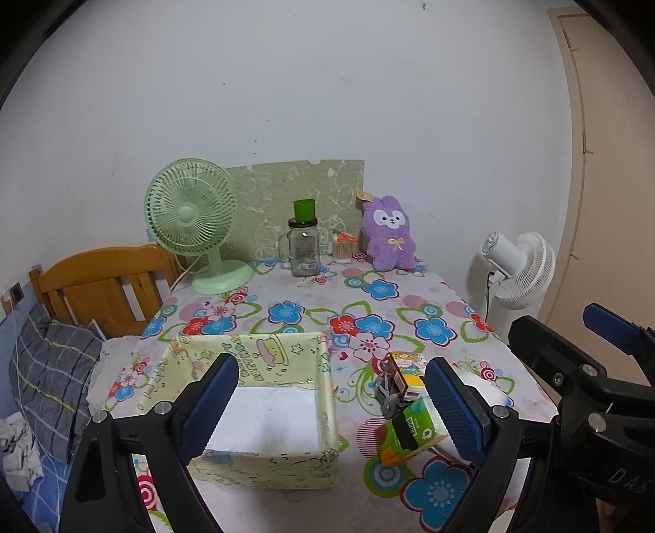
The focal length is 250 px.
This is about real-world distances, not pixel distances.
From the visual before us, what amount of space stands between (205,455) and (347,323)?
345 millimetres

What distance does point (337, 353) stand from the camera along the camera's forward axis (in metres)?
0.39

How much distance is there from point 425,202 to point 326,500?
786 millimetres

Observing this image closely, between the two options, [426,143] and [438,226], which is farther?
[438,226]

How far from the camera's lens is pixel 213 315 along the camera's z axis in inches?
19.19

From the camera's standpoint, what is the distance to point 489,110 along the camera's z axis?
58.0cm

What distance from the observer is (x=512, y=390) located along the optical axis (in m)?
0.28

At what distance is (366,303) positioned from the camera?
0.52 meters

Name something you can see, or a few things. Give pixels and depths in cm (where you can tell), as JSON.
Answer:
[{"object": "purple plush rabbit", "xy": [389, 240], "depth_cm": 63.0}, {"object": "mint green desk fan", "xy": [193, 213], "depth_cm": 42.9}, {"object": "green tissue packet", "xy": [414, 427], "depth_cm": 21.4}, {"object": "wooden headboard", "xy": [98, 283]}, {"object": "yellow cartoon-printed tissue packet", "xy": [407, 365], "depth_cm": 28.2}]

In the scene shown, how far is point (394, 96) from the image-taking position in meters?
0.56

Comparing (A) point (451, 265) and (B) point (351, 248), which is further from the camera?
(A) point (451, 265)

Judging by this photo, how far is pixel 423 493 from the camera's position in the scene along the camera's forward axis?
0.18 meters

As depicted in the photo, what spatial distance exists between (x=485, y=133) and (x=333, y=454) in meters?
0.96

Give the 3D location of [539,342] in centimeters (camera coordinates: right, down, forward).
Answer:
(8.5, 2.3, 7.4)

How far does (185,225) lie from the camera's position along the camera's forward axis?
0.44m

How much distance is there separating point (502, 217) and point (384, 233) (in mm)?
562

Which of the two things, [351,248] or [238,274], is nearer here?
[238,274]

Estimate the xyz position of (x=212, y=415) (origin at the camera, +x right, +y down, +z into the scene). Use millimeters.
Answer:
(-45, 49, 80)
